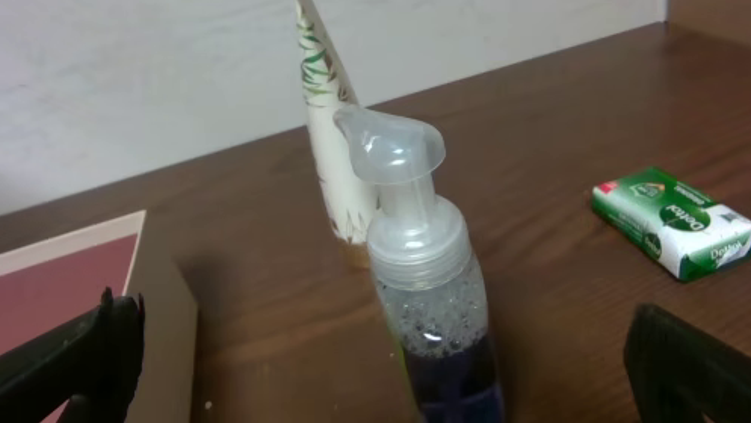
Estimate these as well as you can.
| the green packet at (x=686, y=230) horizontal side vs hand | Right. |
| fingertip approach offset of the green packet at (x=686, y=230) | 18.4cm. |
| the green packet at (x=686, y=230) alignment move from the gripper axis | Right by 18.6cm and down by 9.2cm. |
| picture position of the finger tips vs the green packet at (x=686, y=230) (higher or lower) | Lower. |
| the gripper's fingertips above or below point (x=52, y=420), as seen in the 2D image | Above. |
